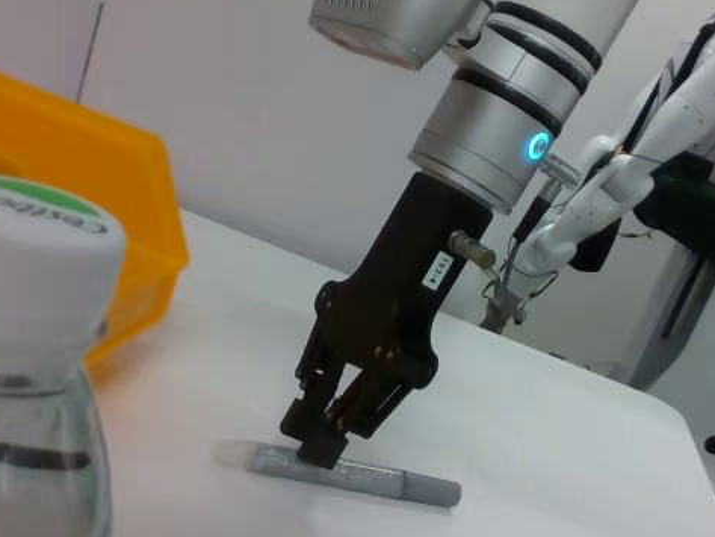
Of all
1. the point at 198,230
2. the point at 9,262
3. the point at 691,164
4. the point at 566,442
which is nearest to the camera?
the point at 9,262

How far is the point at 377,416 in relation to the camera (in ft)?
1.40

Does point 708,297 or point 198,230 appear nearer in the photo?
point 198,230

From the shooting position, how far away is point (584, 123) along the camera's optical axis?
2.61m

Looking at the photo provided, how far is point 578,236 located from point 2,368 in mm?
1923

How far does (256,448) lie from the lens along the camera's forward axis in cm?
45.4

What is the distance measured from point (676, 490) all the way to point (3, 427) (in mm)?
548

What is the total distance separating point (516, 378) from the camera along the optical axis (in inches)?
28.17

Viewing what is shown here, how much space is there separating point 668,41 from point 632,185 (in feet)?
2.64

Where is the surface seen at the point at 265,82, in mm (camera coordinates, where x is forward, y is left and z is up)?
(836, 83, 169)

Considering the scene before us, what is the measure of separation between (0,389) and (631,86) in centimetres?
258.6

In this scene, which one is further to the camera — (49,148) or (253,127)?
(253,127)

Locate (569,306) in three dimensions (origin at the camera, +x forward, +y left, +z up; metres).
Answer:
(2.613, -0.600, -0.107)

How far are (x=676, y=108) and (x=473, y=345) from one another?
124.6cm

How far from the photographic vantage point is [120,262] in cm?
15.3

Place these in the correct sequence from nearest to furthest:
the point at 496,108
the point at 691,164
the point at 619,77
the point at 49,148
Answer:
the point at 496,108
the point at 49,148
the point at 691,164
the point at 619,77

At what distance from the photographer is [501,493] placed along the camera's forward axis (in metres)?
0.52

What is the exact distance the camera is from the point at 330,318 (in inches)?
16.49

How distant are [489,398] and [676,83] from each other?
1508 millimetres

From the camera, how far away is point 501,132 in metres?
0.39

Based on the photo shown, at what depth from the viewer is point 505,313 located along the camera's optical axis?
2142 millimetres

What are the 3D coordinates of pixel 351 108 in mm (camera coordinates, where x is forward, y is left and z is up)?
(832, 5, 145)

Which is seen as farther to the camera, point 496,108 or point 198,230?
point 198,230
